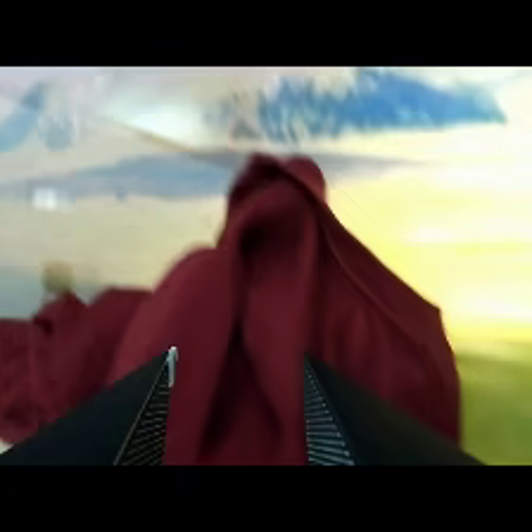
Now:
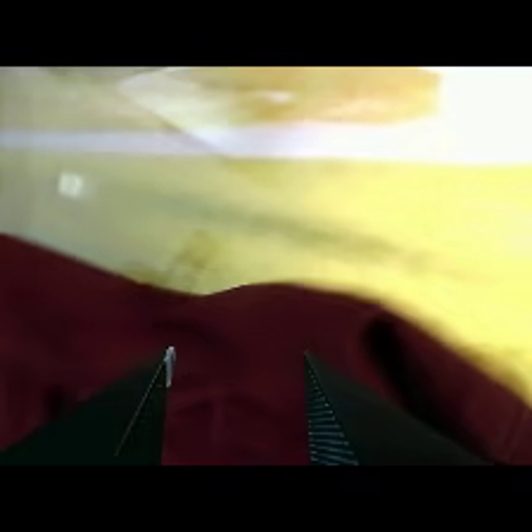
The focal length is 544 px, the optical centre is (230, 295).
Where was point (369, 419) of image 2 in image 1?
on the gripper
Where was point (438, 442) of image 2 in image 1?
on the gripper
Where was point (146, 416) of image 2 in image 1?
on the gripper
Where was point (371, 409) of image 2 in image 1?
on the gripper
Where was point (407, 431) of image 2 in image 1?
on the gripper
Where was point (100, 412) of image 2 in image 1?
on the gripper
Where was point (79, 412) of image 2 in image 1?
on the gripper
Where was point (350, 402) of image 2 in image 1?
on the gripper
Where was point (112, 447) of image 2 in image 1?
on the gripper
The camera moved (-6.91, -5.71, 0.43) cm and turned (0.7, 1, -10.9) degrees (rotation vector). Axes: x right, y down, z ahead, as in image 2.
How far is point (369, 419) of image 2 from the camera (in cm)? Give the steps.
In image 1: it moves with the camera, so can't triangulate
Estimated depth ≈ 14.1 cm
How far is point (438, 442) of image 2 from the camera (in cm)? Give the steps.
In image 1: it moves with the camera, so can't triangulate
Estimated depth ≈ 12.9 cm
